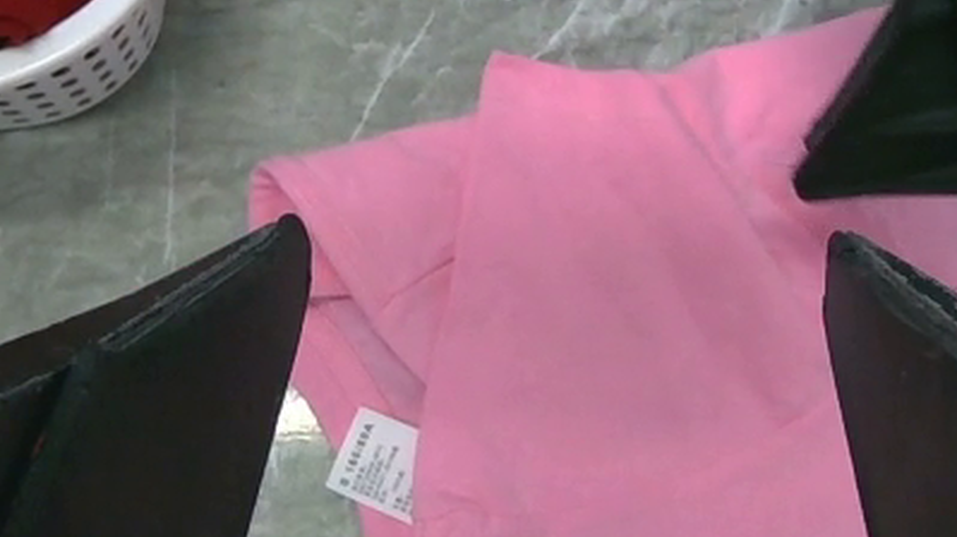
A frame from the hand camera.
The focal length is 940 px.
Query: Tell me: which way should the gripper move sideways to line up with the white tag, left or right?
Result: left
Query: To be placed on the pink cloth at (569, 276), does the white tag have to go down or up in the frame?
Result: up
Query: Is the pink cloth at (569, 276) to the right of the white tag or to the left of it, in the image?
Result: right
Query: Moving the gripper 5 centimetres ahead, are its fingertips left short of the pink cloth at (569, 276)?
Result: Yes
